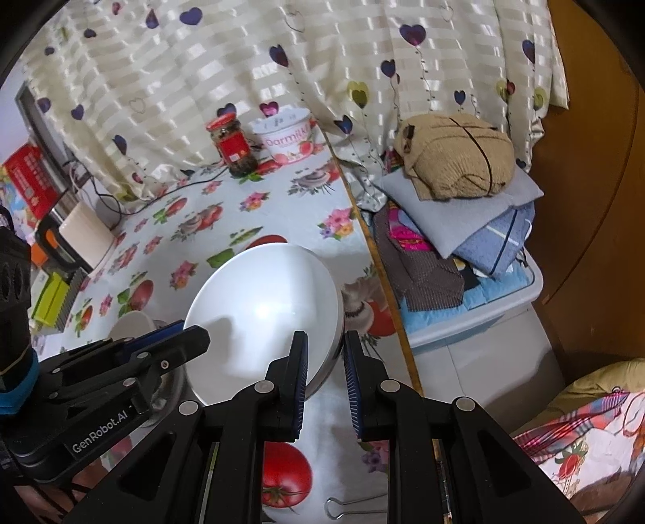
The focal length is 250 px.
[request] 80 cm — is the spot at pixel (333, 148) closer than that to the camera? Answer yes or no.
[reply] yes
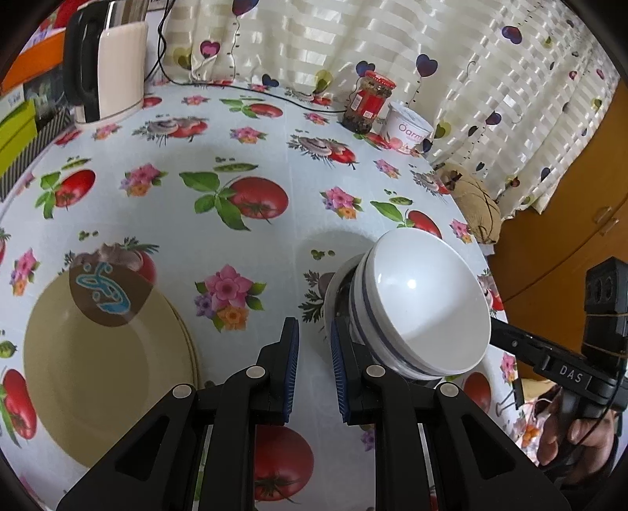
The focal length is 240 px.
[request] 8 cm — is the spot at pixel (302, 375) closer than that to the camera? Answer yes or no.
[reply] no
